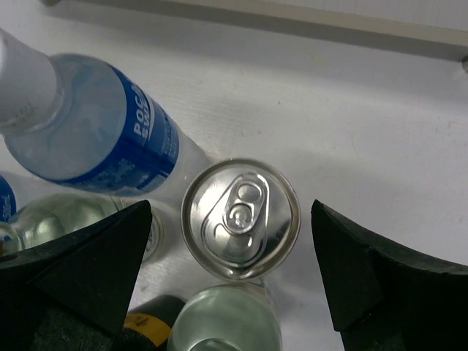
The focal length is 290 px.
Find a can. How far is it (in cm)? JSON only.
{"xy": [241, 213], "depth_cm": 13.1}
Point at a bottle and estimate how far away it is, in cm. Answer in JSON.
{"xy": [80, 126], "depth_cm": 11.4}
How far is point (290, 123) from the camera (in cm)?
28.3
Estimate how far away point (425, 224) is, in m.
0.258
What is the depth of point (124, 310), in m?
0.118
